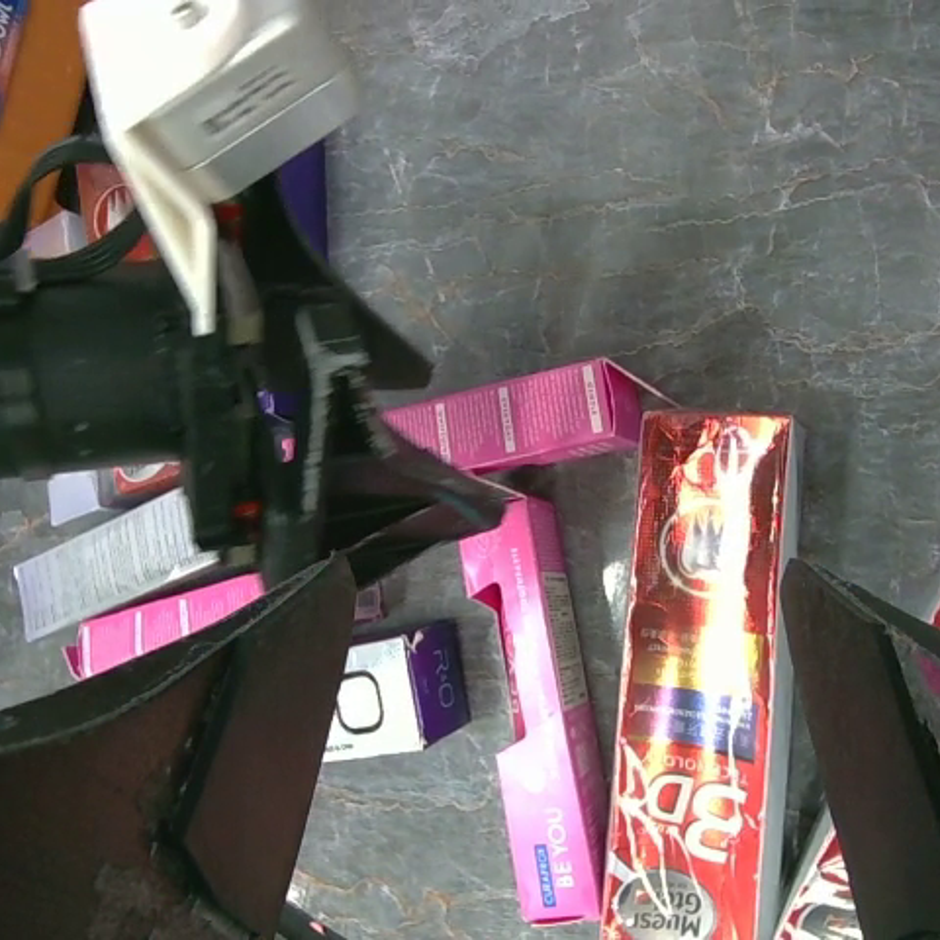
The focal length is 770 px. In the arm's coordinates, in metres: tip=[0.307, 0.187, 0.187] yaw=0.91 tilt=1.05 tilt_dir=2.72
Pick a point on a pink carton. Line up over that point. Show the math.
Pink carton: pixel (568, 412)
Spot straight below the gripper: (711, 577)
Error right in the image ≈ -0.053 m
Error up in the image ≈ 0.064 m
Image right, in the arm's axes = (cos(yaw), sin(yaw)) = (cos(0.91), sin(0.91)) = (0.614, 0.790)
Image up, in the arm's axes = (-sin(yaw), cos(yaw)) = (-0.790, 0.614)
Move = error right × image right + error up × image up = -0.053 × (0.614, 0.790) + 0.064 × (-0.790, 0.614) = (-0.083, -0.003) m
Target = tip + move = (0.307, 0.187) + (-0.083, -0.003) = (0.224, 0.184) m
Distance to move = √((-0.083)² + (-0.003)²) = 0.083 m
Lined up already (within 0.02 m)? 0.083 ≥ 0.02, so no
